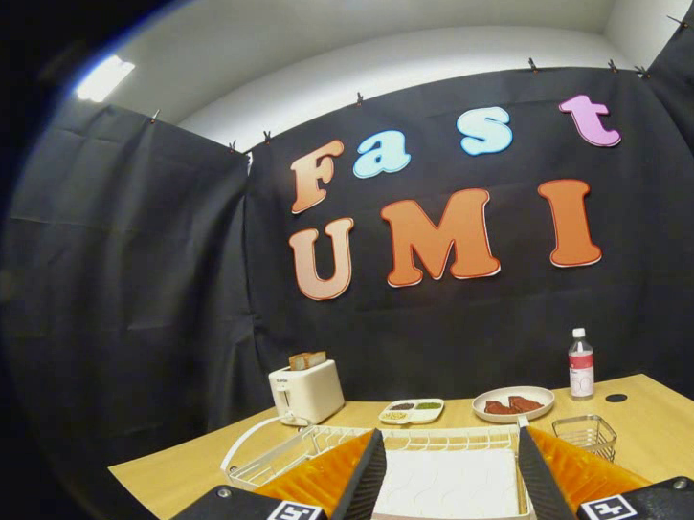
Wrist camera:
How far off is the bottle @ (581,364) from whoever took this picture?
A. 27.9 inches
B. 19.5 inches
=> B
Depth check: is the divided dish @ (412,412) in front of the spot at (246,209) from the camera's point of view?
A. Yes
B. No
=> A
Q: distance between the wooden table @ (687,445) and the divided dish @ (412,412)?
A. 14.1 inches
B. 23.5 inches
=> B
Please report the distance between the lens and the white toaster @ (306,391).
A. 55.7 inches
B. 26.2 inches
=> B
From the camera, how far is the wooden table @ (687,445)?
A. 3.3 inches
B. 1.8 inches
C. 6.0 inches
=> C
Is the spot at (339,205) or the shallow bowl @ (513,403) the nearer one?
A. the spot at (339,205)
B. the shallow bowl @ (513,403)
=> B
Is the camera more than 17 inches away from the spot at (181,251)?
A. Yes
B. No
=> A
